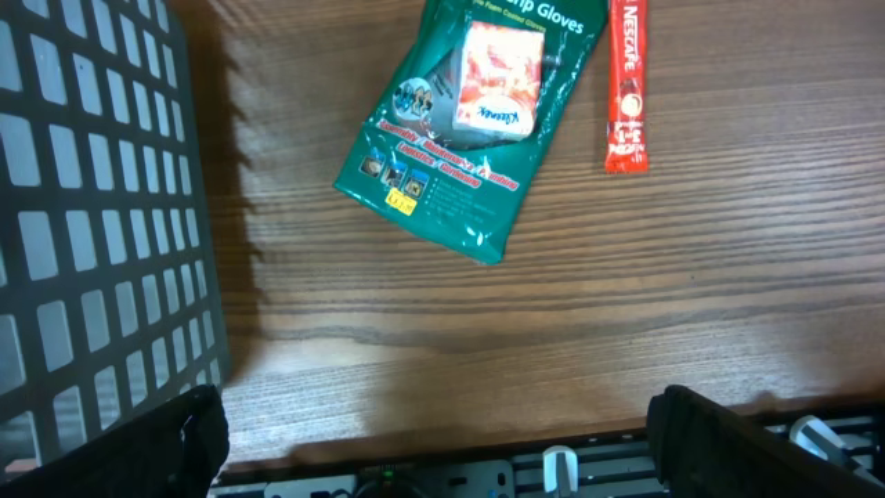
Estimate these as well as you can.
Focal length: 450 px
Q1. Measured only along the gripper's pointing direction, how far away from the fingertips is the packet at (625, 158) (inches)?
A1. 10.6 in

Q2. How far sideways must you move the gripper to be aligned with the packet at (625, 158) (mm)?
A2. right 140 mm

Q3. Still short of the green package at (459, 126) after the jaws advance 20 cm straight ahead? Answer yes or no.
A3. yes

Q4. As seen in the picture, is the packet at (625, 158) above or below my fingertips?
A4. above

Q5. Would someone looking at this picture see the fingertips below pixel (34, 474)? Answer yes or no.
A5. no

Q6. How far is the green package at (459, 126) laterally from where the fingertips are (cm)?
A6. right 1.2 cm

